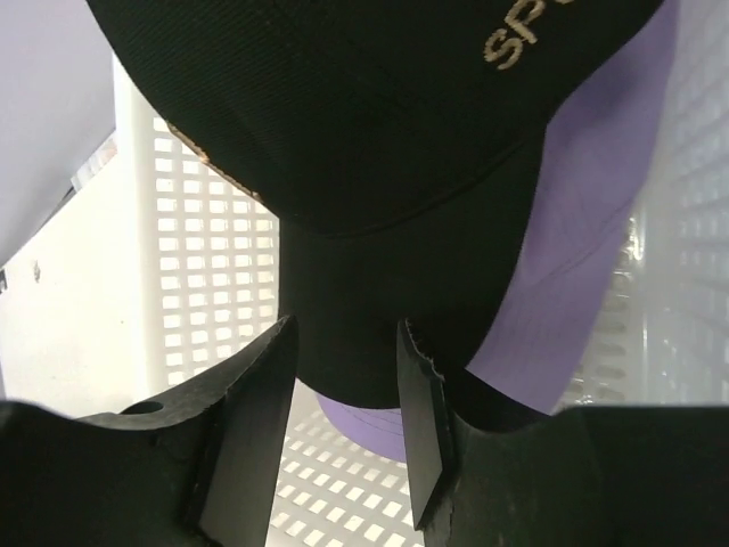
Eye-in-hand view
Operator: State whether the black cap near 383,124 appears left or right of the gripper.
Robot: Right, as far as I can tell.
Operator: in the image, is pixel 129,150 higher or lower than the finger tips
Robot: Pixel 129,150 is higher in the image.
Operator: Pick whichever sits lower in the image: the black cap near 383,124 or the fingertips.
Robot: In the image, the fingertips appear lower than the black cap near 383,124.
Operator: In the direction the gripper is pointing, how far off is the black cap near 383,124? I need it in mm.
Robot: Looks like 20 millimetres.
